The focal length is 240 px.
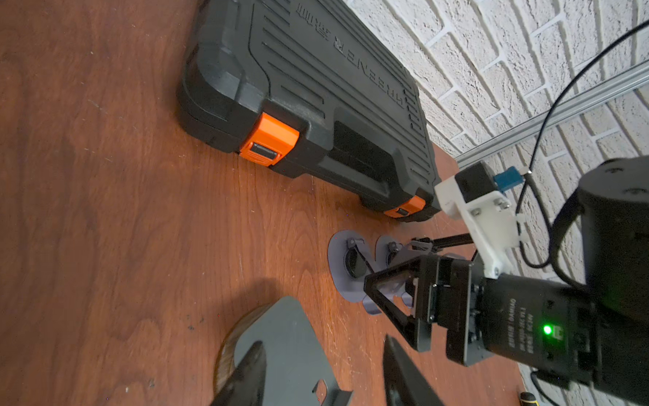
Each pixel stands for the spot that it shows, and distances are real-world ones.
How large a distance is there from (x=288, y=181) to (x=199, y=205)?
0.331 ft

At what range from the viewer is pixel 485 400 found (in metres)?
0.407

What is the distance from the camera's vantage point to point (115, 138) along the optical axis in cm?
18.9

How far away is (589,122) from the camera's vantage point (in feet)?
1.958

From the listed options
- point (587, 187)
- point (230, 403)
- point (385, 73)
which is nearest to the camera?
point (230, 403)

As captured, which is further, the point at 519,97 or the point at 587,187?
the point at 519,97

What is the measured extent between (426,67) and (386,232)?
0.362 meters

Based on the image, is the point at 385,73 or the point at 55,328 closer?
the point at 55,328

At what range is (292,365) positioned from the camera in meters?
0.188

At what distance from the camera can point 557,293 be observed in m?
0.163

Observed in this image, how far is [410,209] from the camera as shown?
1.170ft

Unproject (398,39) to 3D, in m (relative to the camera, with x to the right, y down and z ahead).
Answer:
(0.140, -0.287, 0.467)

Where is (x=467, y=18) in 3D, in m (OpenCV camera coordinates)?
(0.259, -0.310, 0.444)

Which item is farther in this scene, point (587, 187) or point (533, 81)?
point (533, 81)

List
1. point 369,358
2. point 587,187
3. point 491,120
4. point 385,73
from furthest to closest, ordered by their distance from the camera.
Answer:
point 491,120, point 385,73, point 369,358, point 587,187

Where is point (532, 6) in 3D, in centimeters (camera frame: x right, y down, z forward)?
(36.7, -32.4, 43.4)

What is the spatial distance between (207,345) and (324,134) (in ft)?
0.616

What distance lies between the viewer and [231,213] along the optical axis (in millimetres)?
228

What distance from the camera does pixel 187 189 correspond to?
0.210 meters

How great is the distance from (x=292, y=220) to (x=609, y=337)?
9.66 inches

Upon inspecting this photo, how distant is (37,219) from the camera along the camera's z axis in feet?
0.488

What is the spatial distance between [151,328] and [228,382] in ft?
0.435

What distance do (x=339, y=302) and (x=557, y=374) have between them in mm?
179
